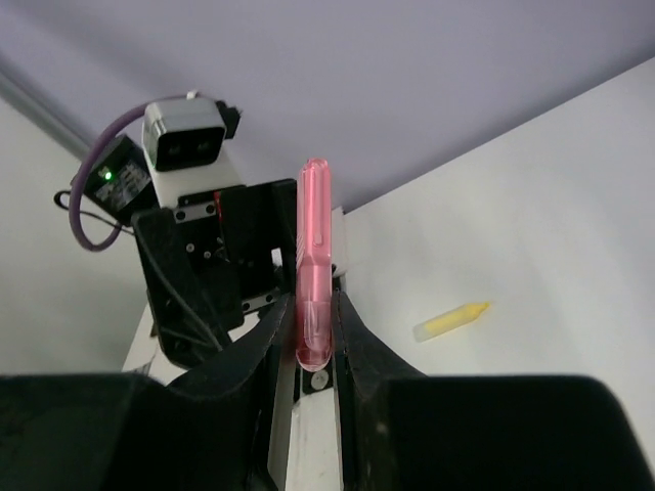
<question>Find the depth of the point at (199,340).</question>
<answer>24.6 cm</answer>
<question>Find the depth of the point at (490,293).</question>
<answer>51.6 cm</answer>
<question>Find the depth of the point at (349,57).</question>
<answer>62.4 cm</answer>
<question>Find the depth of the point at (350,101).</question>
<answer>67.3 cm</answer>
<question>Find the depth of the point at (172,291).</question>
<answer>23.4 cm</answer>
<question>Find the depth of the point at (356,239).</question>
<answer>73.8 cm</answer>
